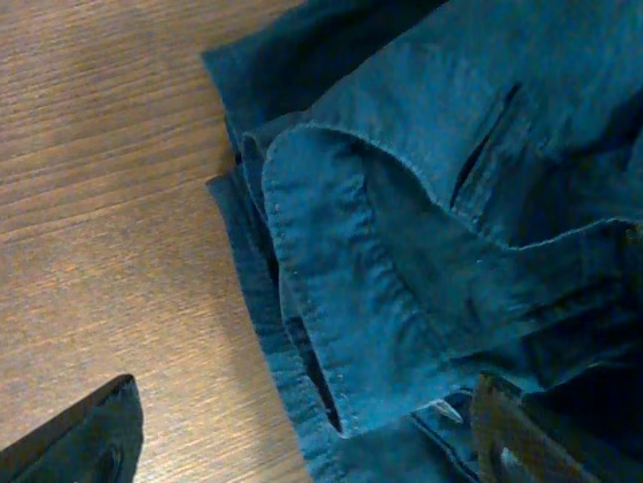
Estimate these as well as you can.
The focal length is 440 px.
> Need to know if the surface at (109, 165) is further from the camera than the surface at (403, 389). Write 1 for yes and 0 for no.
1
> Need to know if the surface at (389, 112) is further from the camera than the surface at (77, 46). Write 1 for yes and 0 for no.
0
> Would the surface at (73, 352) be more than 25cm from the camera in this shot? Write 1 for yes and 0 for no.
0
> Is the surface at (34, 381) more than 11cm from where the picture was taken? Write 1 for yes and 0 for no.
1
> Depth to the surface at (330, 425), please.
19.2cm
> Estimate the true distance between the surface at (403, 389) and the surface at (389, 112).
9.0cm
